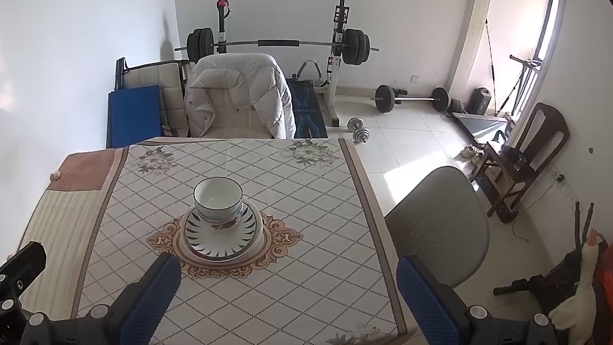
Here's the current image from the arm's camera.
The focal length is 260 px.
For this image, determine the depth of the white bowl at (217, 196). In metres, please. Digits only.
0.589

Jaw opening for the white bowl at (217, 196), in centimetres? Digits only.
10.7

